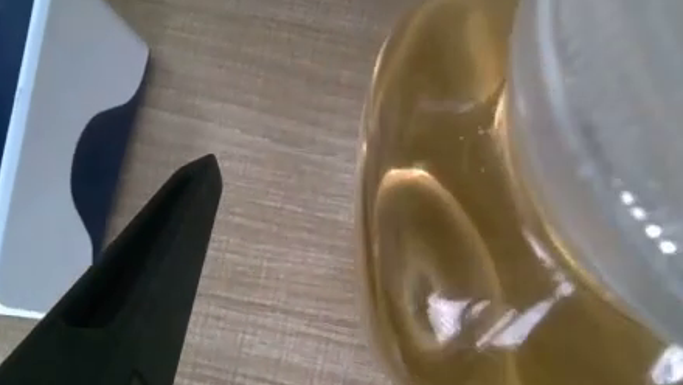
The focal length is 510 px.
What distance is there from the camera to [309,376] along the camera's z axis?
18.7 cm

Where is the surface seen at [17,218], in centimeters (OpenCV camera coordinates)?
(-8.8, 0.7, 14.5)

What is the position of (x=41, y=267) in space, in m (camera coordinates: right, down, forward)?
(-0.089, 0.023, 0.157)

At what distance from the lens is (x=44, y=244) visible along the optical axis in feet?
0.52

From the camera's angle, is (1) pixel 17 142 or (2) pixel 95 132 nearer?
(1) pixel 17 142

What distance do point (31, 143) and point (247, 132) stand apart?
0.262 feet

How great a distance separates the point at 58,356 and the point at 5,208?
86mm

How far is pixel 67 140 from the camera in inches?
6.37

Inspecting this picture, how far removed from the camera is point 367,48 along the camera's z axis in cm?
21.7

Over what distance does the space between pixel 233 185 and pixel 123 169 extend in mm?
43

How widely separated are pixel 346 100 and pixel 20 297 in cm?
13.2

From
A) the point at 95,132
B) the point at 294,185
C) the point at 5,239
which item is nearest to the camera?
the point at 5,239

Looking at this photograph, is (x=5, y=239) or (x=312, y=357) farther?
(x=312, y=357)

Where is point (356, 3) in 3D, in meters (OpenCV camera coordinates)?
(0.007, -0.083, 0.222)

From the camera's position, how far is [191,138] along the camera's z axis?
20.8 cm

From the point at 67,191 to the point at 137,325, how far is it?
10.0 cm

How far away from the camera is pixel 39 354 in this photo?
0.07 meters

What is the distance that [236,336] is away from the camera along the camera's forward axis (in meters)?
0.19

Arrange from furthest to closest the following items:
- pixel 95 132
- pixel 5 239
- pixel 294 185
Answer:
pixel 294 185, pixel 95 132, pixel 5 239

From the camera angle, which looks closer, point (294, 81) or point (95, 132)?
point (95, 132)

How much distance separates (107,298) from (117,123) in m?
0.12

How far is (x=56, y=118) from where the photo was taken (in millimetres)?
155

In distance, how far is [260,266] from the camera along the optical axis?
7.74 inches
